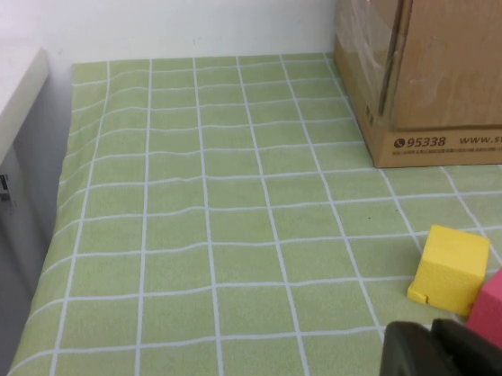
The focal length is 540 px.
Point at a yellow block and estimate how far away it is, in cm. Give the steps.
Pixel: (450, 271)
Endpoints: (438, 307), (463, 232)
Apparent span = √((463 - 438)² + (307 - 232)²) = 79 px
Actual span ≈ 5.1 cm
Distance = focal length × actual span / apparent span = 540 × 5.1 / 79 = 34.9 cm
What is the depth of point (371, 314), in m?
0.35
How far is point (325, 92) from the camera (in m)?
0.57
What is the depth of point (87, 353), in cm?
33.7
